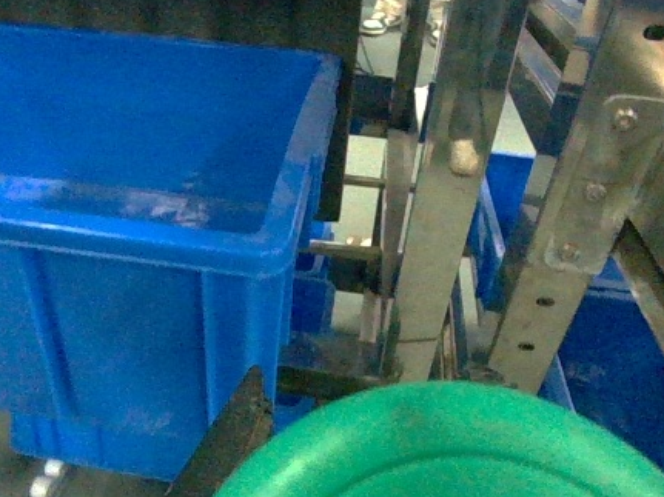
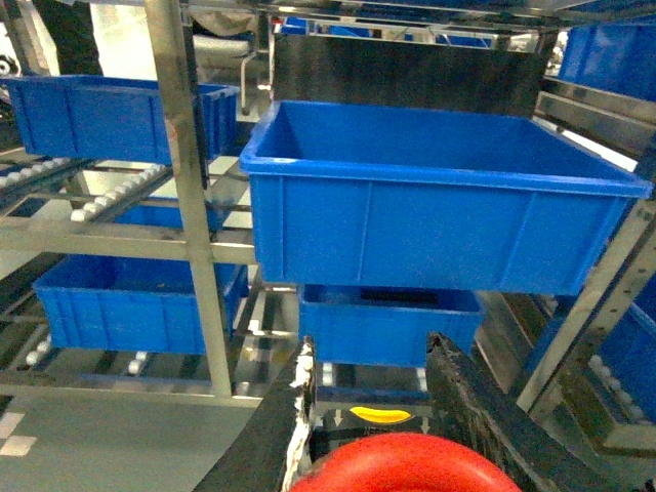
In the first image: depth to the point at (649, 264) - 38.2 cm
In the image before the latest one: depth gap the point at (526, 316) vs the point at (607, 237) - 6.9 cm
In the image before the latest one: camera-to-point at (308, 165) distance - 36.7 cm
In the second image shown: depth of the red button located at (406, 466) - 6.2 cm
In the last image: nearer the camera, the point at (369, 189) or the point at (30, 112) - the point at (369, 189)
